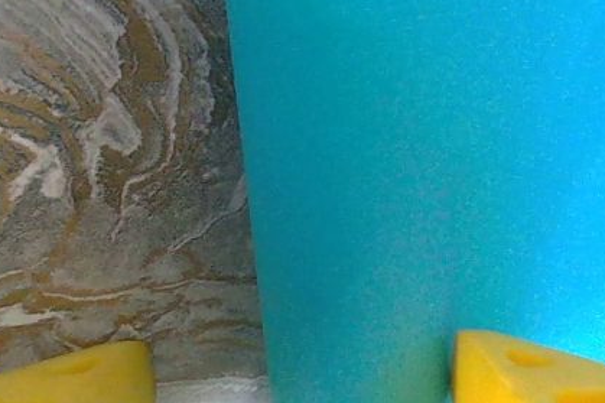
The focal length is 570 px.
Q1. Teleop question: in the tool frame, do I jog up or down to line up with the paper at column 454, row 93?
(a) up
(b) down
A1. a

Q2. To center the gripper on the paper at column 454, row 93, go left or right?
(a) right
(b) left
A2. a

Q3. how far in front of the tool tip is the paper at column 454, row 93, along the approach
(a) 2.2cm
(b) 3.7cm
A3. a

